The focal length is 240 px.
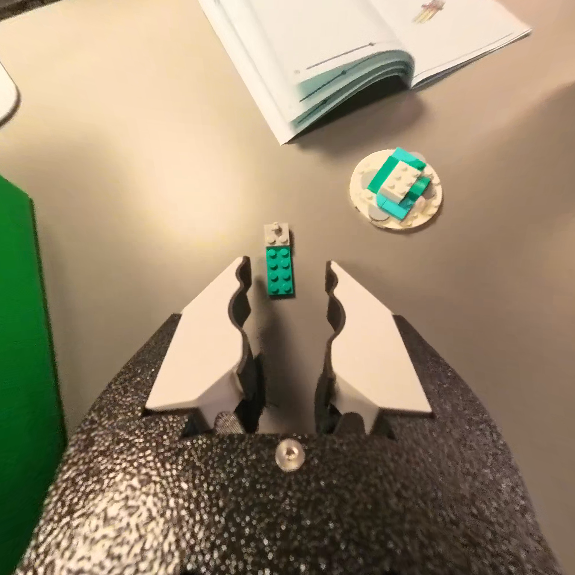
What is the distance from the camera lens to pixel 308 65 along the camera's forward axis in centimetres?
14.9

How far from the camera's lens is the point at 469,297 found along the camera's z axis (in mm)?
157

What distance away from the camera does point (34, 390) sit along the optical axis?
129 millimetres

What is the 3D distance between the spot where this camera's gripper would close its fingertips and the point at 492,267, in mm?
137

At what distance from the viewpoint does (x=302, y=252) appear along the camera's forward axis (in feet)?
0.54

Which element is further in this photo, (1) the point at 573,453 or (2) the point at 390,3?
(2) the point at 390,3

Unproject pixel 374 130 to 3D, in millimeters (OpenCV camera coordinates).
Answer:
(68, -123, 188)

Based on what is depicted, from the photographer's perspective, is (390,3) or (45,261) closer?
(45,261)

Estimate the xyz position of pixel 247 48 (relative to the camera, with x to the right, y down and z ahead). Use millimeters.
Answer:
(-30, -178, 179)

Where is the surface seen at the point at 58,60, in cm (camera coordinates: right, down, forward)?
(-19.7, -19.5, 20.7)

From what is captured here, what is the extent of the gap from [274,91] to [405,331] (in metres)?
0.19

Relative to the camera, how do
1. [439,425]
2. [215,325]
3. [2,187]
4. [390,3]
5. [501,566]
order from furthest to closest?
[390,3], [2,187], [215,325], [439,425], [501,566]

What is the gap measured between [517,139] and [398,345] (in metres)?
0.22

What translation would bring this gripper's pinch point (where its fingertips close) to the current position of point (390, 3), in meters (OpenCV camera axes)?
(0.093, -0.239, 0.064)

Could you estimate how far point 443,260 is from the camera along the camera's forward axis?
0.535ft

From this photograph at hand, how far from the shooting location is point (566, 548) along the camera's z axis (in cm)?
12.5

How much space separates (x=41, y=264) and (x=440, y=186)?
28.2 centimetres

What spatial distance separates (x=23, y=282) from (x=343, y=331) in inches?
7.44

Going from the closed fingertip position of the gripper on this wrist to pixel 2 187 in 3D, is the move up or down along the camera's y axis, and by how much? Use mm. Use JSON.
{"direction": "up", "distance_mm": 48}

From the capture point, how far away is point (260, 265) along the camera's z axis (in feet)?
0.54

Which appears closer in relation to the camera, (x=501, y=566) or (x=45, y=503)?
(x=501, y=566)

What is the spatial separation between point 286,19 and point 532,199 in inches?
8.14

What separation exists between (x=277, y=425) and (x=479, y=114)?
0.27 metres

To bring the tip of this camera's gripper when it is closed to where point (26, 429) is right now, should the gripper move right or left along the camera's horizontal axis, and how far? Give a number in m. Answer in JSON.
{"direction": "left", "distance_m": 0.129}

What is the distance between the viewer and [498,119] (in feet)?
0.62

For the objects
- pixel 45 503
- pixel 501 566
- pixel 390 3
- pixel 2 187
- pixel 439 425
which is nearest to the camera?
pixel 501 566

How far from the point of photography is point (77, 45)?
0.694ft
